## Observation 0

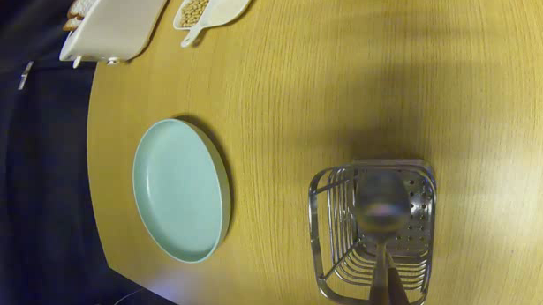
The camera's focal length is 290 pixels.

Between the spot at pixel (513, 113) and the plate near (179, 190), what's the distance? Roughly 0.399 metres in a straight line.
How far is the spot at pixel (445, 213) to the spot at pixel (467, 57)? It comes to 0.163 metres.
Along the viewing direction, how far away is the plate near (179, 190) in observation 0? Somewhere near 0.392 metres.
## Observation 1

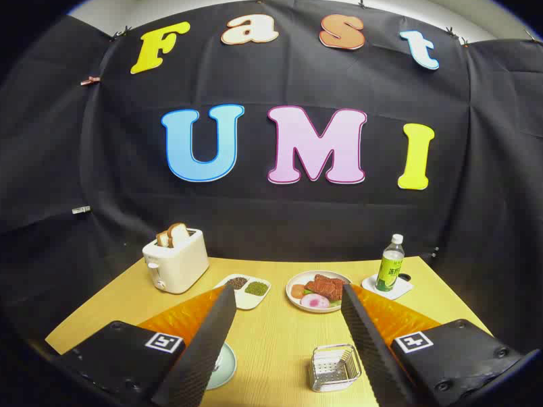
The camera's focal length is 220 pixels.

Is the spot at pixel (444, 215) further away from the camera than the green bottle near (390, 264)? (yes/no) yes
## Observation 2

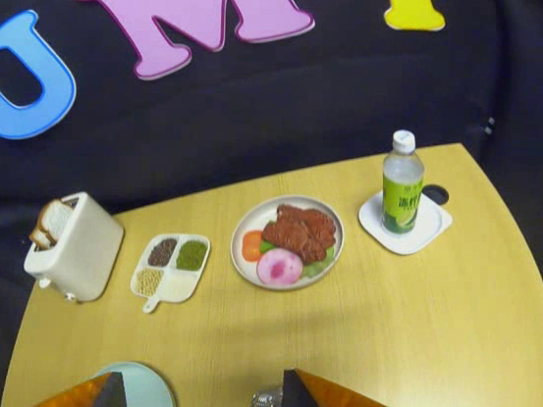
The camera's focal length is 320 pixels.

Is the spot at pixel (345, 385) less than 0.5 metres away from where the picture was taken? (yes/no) yes
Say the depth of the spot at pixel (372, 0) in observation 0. That's 0.252 metres.
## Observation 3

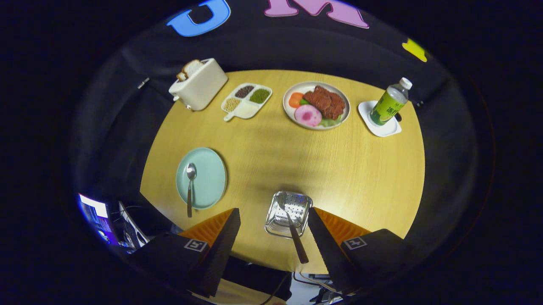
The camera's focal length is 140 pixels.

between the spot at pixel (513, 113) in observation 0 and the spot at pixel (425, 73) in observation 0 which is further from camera It would be the spot at pixel (425, 73) in observation 0.
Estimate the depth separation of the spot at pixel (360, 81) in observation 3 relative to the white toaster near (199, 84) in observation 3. Around 0.062 metres, I think.
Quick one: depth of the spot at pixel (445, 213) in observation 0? 0.205 metres, roughly.
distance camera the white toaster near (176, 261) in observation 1 Estimated at 0.588 metres.
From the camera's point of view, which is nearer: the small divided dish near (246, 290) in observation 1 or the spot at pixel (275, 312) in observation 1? The closer one is the spot at pixel (275, 312) in observation 1.
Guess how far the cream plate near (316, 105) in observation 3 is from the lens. It's about 0.365 metres away.
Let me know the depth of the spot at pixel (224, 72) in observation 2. The spot at pixel (224, 72) in observation 2 sits about 0.589 metres away.
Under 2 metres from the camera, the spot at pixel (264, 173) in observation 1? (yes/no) yes
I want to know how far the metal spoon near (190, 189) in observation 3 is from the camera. Approximately 0.367 metres.
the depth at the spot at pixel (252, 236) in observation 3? 0.311 metres, roughly.
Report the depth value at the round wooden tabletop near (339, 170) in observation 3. Roughly 0.324 metres from the viewpoint.
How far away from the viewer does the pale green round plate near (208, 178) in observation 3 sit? Somewhere near 0.380 metres.
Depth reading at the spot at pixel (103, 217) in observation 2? The camera is 0.678 metres from the spot at pixel (103, 217) in observation 2.
